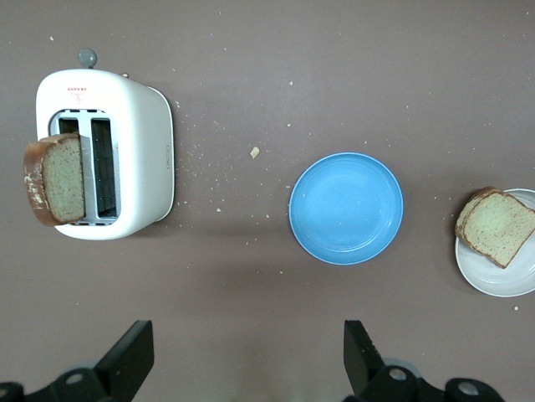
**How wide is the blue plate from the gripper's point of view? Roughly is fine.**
My estimate is 20 centimeters.

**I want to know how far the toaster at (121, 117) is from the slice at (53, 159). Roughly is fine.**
Around 9 centimeters.

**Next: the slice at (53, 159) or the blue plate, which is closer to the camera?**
The closer one is the slice.

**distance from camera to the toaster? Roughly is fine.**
Looks like 41 centimeters.

